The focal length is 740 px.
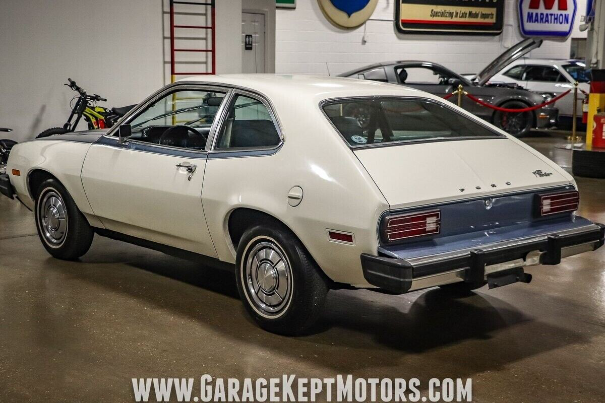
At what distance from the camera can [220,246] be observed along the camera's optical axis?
4398 mm

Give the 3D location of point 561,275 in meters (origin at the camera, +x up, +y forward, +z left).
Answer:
(-0.55, 5.43, -1.91)

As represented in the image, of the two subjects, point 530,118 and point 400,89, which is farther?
point 530,118

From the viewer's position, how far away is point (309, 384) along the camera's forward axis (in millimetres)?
3521

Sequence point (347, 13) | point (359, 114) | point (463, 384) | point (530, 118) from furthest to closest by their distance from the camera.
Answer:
point (347, 13)
point (530, 118)
point (359, 114)
point (463, 384)

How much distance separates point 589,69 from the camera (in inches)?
458

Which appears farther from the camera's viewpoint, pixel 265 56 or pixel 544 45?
pixel 544 45

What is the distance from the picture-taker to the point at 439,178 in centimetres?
387

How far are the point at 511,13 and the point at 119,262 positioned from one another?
58.3 ft

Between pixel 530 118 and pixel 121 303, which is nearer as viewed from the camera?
pixel 121 303

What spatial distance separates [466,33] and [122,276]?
16.7 metres

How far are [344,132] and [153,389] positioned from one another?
1.68 metres

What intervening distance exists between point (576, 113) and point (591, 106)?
380 centimetres

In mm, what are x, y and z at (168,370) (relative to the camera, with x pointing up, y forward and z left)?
(-838, 3658, 666)

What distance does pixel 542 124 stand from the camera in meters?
14.9

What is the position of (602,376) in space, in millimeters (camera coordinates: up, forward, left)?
(-864, 3643, -1481)

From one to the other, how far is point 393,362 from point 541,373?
730 millimetres

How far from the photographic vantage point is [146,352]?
389 centimetres

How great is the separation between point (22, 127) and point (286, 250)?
830 centimetres

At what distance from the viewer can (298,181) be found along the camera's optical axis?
3873mm

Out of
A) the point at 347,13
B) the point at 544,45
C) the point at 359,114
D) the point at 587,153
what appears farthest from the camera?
the point at 544,45

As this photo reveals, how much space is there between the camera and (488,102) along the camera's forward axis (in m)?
14.7

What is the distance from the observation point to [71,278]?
17.2 feet
